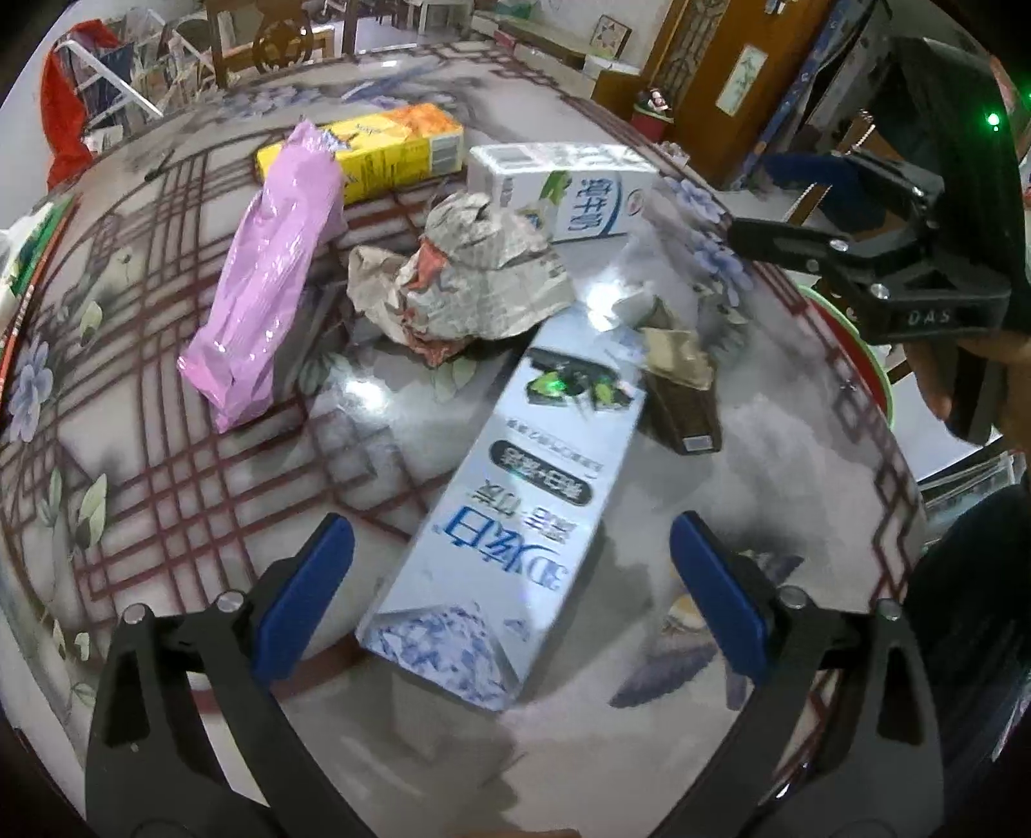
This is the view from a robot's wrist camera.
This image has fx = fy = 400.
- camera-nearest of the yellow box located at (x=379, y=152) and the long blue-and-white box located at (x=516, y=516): the long blue-and-white box
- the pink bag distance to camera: 12.4 centimetres
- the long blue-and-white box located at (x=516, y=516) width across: 4.8 centimetres
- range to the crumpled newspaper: 13.9 centimetres
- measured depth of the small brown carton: 15.1 centimetres
